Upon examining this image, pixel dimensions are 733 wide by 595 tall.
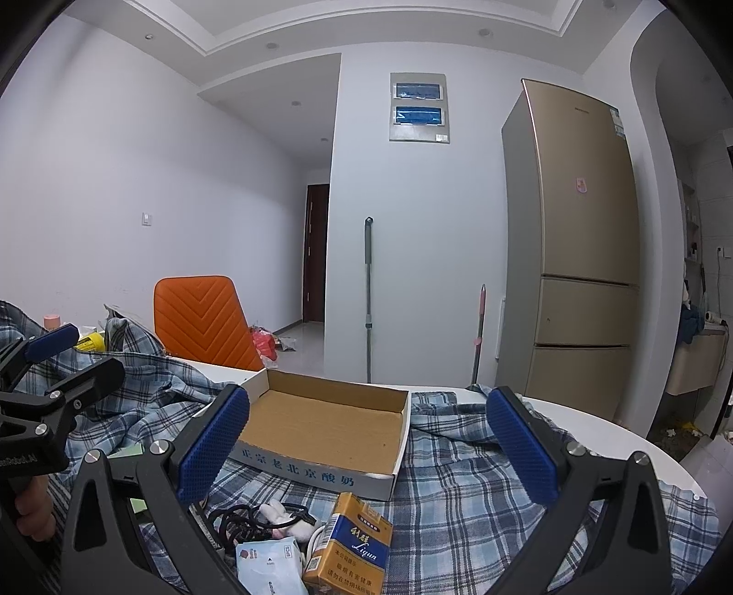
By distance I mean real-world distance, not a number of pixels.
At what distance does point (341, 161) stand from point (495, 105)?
978 millimetres

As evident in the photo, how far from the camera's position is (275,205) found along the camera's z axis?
3276 millimetres

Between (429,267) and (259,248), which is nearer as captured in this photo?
(429,267)

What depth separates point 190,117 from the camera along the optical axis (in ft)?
5.111

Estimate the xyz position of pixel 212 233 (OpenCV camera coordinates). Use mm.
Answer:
(-1365, -651, 2202)

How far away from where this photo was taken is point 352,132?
1371 mm

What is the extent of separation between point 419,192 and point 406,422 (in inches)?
50.70

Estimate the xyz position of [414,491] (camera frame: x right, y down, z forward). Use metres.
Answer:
(0.051, 0.192, 0.243)

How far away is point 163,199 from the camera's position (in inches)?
61.02

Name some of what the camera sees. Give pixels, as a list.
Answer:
- tissue pack (268, 565)

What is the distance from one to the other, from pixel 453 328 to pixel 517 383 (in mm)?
474

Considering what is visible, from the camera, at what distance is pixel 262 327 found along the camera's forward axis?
323.2 centimetres

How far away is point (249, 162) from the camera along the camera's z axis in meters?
2.570

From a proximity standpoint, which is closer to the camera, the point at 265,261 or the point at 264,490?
the point at 264,490

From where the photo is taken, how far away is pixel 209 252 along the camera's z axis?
218.1cm

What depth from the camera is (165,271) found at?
1.694 m

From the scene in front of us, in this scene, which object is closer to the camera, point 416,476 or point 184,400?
point 416,476

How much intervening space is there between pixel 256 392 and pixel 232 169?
267.0cm
